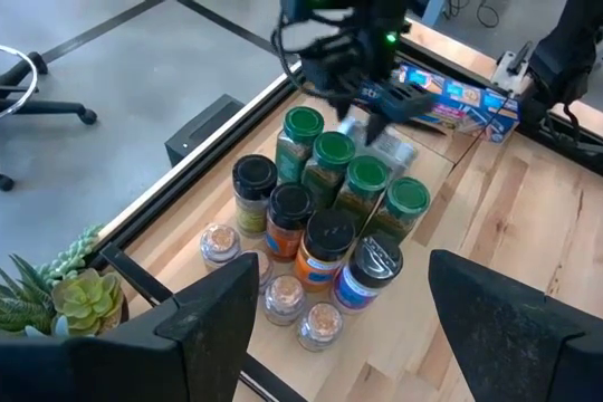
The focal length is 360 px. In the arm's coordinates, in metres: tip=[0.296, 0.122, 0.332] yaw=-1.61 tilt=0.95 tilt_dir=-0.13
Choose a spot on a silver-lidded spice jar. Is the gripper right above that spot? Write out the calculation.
Silver-lidded spice jar: at (285, 295)
Going straight down, the gripper lands at: (280, 396)
Gap right in the image ≈ -0.005 m
Gap up in the image ≈ 0.074 m
Image right, in the arm's axes = (cos(yaw), sin(yaw)) = (cos(-1.61), sin(-1.61)) = (-0.039, -0.999)
Image up, in the arm's axes = (-sin(yaw), cos(yaw)) = (0.999, -0.039)
Move = gap right × image right + gap up × image up = -0.005 × (-0.039, -0.999) + 0.074 × (0.999, -0.039) = (0.074, 0.002) m
Target = tip + move = (0.296, 0.122) + (0.074, 0.002) = (0.370, 0.124) m
Distance to move = √(0.074² + 0.002²) = 0.074 m
Lined up (within 0.02 m)? 0.074 ≥ 0.02, so no
